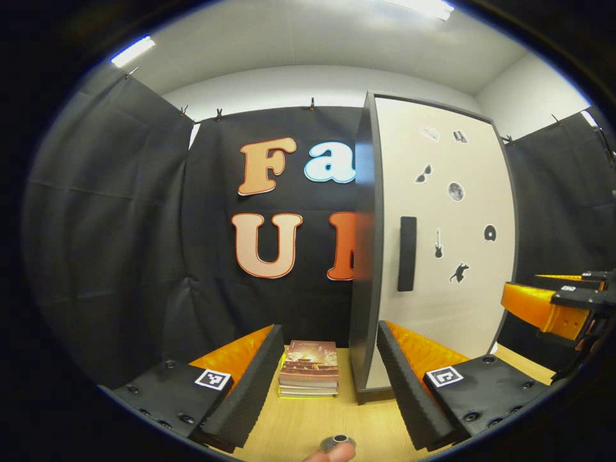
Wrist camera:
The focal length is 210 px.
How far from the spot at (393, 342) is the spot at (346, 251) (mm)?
roughly 707 mm
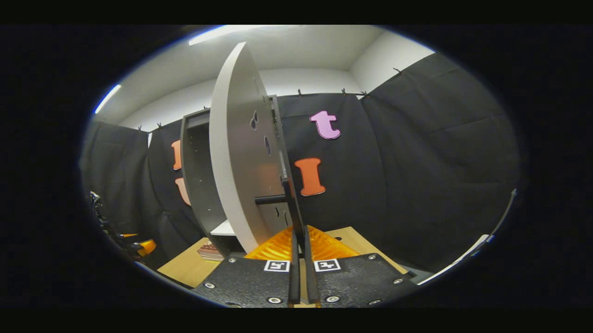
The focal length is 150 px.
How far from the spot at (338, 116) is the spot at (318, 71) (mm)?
roughly 1107 mm
